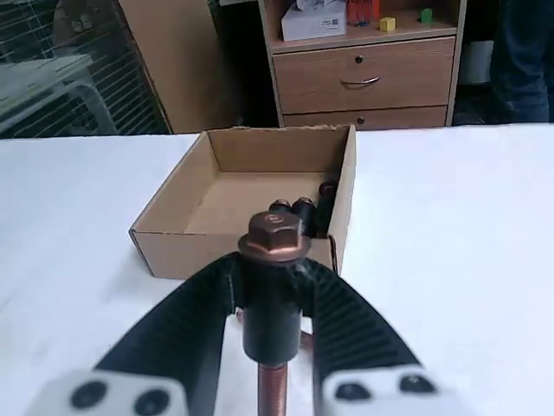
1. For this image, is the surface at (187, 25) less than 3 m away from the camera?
Yes.
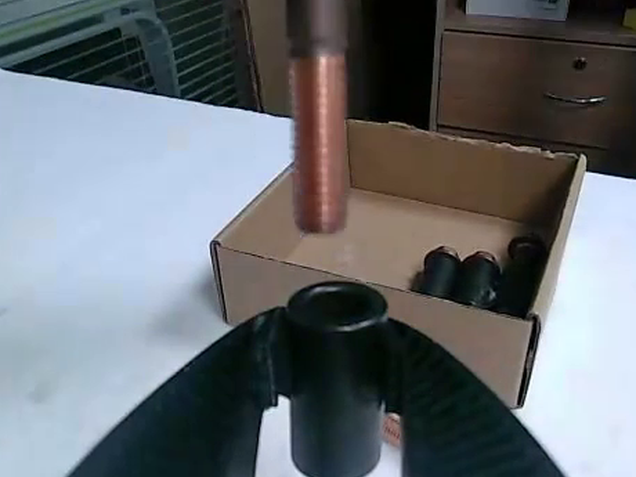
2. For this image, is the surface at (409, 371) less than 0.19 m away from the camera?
Yes.
